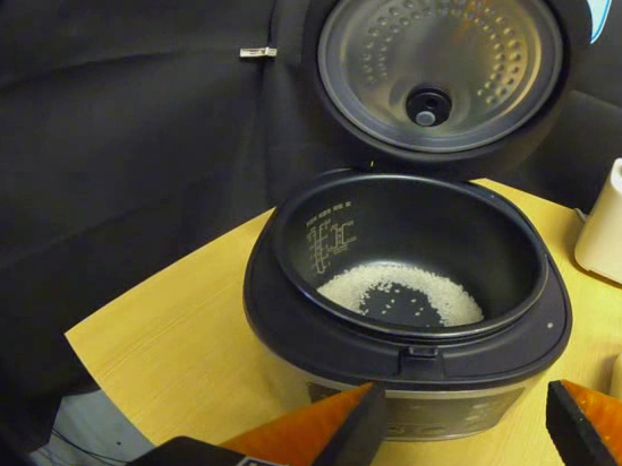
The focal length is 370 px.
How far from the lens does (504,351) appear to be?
0.177m

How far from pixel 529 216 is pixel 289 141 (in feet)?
2.156

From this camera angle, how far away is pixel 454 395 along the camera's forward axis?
168mm

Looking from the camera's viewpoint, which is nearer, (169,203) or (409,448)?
(409,448)

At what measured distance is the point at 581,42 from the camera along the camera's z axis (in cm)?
18.2

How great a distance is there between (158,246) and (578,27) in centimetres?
95.6

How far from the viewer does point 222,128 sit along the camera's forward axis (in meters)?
0.907

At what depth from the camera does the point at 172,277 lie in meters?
0.456

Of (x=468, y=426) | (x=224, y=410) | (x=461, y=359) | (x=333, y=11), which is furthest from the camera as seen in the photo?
(x=224, y=410)

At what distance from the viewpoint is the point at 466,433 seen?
0.220 m

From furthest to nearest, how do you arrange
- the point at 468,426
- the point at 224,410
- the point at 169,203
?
the point at 169,203 → the point at 224,410 → the point at 468,426

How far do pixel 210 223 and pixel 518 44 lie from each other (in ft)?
2.984

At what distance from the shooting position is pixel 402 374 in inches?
6.82

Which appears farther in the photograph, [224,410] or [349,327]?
[224,410]

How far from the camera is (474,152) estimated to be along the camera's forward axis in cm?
31.2

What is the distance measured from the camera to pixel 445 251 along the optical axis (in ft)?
1.168

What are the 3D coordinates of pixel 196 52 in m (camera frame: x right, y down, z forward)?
(-0.324, -0.455, 0.740)

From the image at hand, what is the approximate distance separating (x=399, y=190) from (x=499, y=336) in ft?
0.652

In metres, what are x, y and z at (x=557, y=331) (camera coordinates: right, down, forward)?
(0.150, 0.076, 0.182)

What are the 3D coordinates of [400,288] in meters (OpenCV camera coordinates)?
(0.089, 0.065, 0.358)

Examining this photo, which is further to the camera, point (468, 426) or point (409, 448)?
point (409, 448)

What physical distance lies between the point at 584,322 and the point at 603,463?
0.401 meters

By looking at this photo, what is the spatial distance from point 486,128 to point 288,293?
0.243m
